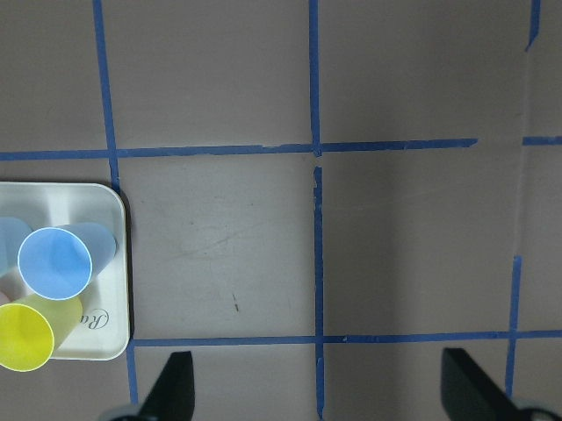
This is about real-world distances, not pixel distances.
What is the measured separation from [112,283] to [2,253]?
12.2 centimetres

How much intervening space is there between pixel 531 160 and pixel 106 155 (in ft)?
1.625

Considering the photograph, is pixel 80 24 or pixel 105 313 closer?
pixel 80 24

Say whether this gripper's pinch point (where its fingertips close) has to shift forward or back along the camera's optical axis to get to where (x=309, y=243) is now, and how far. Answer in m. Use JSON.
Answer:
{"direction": "forward", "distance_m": 0.330}

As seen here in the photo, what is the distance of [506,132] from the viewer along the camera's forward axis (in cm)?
46.6

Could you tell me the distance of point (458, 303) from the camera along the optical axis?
1.645 feet

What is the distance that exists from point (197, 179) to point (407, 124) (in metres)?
0.252

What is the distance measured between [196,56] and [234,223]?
0.195 metres

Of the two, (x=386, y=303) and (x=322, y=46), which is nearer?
(x=322, y=46)

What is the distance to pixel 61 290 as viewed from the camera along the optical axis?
434mm

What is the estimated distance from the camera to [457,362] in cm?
13.3

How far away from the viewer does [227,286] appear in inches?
19.74

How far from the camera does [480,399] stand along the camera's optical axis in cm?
11.6

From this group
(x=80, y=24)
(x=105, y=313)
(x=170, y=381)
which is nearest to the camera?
(x=170, y=381)

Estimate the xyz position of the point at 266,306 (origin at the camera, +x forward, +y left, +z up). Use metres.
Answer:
(0.505, 0.023, -0.120)

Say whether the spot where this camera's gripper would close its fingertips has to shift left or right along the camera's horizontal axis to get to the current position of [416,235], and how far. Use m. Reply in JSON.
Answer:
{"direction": "right", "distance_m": 0.146}

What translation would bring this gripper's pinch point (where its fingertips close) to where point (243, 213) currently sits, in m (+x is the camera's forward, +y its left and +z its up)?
(0.325, 0.061, 0.054)

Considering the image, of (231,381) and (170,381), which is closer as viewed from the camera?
(170,381)

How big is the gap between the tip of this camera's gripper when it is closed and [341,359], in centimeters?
38.3

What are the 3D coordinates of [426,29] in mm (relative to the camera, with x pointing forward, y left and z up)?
(448, -156, 199)

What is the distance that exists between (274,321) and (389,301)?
5.70 inches

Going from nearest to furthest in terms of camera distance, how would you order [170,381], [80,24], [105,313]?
[170,381]
[80,24]
[105,313]

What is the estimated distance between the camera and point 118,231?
0.488 metres

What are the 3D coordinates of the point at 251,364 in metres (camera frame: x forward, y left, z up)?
(0.518, 0.042, -0.197)

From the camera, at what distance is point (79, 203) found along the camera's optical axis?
484 mm

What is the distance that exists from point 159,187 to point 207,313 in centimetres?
16.7

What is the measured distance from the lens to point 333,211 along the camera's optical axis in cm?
48.4
